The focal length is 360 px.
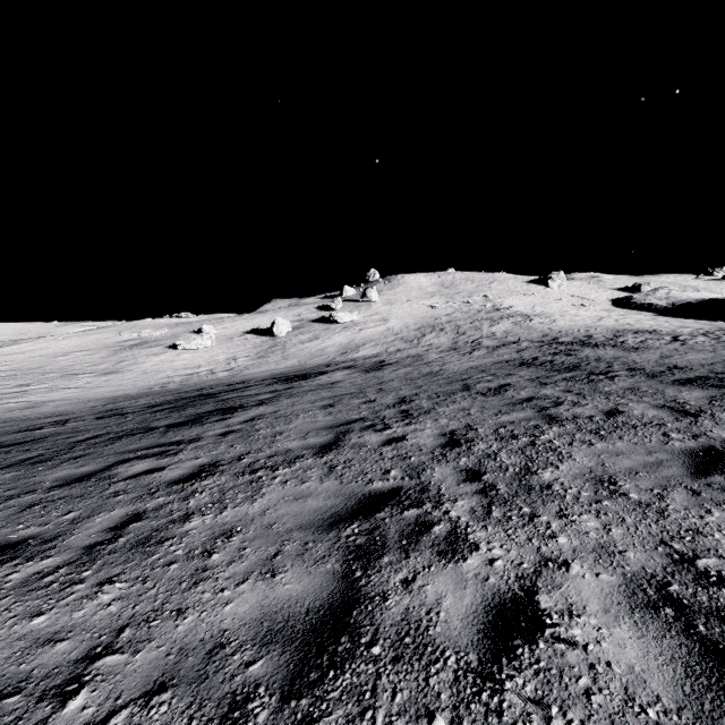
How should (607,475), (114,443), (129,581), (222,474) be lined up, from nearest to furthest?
(129,581)
(607,475)
(222,474)
(114,443)

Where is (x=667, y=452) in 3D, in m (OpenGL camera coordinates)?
(3.92, -1.16, -4.65)

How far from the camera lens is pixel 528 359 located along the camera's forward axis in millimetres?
16484

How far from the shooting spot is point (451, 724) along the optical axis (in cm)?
172

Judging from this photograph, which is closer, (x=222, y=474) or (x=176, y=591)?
(x=176, y=591)

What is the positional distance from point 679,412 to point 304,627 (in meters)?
7.10

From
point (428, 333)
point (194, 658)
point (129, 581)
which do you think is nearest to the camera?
point (194, 658)

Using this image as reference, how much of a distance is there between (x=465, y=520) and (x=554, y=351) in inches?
683

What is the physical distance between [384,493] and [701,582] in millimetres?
2734

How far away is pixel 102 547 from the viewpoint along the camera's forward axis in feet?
12.0

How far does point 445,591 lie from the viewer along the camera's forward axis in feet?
8.46

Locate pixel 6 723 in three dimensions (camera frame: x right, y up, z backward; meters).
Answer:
(-1.90, -1.92, -1.93)

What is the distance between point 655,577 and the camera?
99.8 inches

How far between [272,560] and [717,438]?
5.94 meters

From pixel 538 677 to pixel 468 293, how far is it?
202ft

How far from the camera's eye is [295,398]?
502 inches

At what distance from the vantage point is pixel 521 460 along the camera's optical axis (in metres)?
4.87

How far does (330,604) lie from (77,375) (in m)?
36.7

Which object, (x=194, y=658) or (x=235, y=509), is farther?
(x=235, y=509)

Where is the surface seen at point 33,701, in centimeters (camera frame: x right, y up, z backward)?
(-185, -191, -204)

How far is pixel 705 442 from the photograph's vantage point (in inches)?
191

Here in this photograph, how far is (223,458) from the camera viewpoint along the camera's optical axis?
635cm

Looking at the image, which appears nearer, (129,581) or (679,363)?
(129,581)
